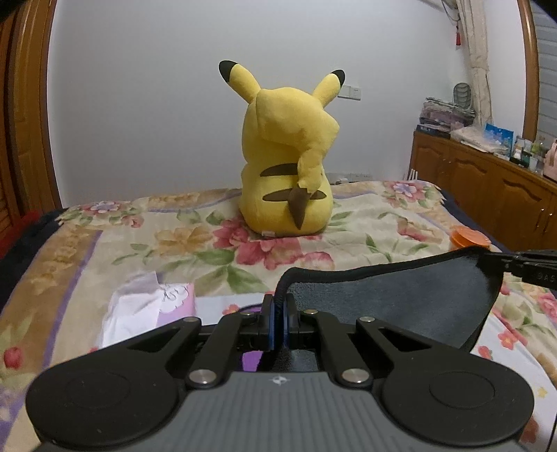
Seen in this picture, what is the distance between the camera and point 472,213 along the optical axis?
49.31 inches

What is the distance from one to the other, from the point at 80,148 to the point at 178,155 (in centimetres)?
68.2

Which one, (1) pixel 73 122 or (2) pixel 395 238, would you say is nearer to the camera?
(2) pixel 395 238

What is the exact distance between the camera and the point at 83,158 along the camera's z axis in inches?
48.01

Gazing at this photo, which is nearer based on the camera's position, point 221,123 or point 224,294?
point 224,294

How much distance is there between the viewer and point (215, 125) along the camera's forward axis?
1366 millimetres

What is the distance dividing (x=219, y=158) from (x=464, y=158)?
151.5 centimetres

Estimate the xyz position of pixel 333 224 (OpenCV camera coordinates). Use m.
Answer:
(0.140, -0.042, 0.691)

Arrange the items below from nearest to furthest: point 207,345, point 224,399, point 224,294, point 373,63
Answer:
point 224,399 → point 207,345 → point 224,294 → point 373,63

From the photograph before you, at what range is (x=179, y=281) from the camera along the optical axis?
46.7 centimetres

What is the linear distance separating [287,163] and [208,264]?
11.07 inches

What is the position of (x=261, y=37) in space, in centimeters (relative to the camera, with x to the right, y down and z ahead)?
(-11.5, -117.5, 115.9)

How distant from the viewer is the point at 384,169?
1.783 m

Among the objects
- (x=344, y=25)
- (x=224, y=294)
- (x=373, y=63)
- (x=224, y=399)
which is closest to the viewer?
(x=224, y=399)

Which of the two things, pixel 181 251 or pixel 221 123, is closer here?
pixel 181 251

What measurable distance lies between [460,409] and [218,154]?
1574mm

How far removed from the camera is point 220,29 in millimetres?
1076

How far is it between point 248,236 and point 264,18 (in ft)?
4.496

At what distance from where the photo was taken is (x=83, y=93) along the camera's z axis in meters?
1.013

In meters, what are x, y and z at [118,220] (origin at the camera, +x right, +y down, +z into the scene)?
(-0.461, -0.055, 0.626)

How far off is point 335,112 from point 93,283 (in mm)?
1592

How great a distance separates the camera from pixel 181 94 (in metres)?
1.224

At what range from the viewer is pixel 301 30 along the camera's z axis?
1.175m
